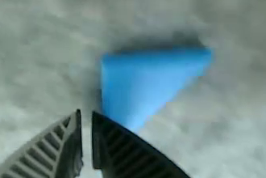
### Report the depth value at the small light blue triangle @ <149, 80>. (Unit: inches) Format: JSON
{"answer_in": 4.6}

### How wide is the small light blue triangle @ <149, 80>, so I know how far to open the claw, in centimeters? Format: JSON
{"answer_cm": 2.4}

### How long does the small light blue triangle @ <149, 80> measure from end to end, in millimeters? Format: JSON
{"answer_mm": 36}

